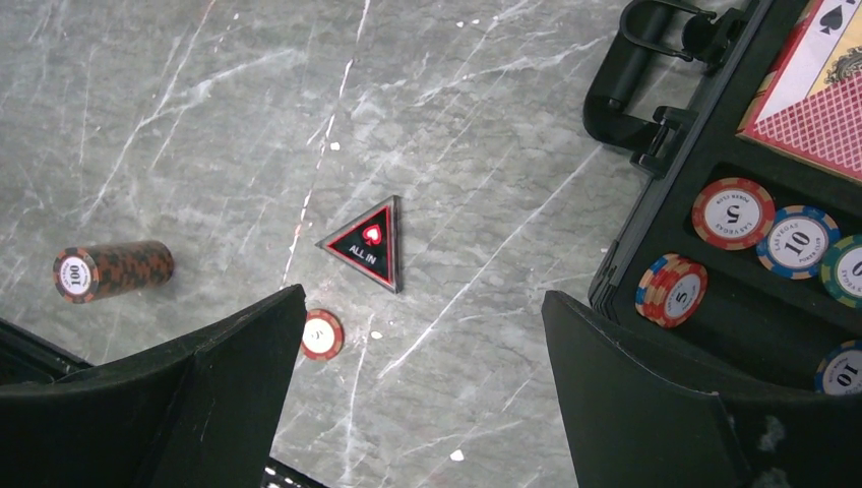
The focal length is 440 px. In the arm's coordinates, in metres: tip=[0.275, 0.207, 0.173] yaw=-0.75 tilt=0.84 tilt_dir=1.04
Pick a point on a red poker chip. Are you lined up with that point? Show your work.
Red poker chip: pixel (324, 332)
Going straight down, the gripper lands at: (487, 256)
Offset right in the image: about -0.123 m
Offset up in the image: about -0.060 m
Image right, in the arm's axes = (cos(yaw), sin(yaw)) = (cos(-0.75), sin(-0.75)) = (0.732, -0.682)
Image up, in the arm's axes = (-sin(yaw), cos(yaw)) = (0.682, 0.732)
Move = offset right * image right + offset up * image up = -0.123 * (0.732, -0.682) + (-0.060) * (0.682, 0.732) = (-0.131, 0.040) m
Goal = tip + move = (0.275, 0.207) + (-0.131, 0.040) = (0.144, 0.247) m
Distance to move = sqrt((-0.131)^2 + 0.040^2) = 0.137 m
Lined up (within 0.02 m)? 0.137 >= 0.02, so no
